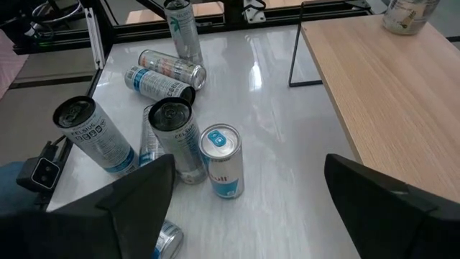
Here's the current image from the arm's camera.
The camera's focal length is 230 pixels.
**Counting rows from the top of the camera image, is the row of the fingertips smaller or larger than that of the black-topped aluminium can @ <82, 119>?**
Larger

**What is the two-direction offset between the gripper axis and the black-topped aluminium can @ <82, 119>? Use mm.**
Left by 196 millimetres, down by 37 millimetres

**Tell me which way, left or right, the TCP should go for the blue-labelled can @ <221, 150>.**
Left

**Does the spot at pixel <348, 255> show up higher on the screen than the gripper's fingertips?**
No

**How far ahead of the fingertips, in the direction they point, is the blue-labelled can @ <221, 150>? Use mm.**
154 millimetres

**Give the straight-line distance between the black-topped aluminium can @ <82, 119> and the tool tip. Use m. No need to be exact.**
0.27 metres

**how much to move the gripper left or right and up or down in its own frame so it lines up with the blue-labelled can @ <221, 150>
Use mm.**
Left by 21 millimetres, down by 65 millimetres

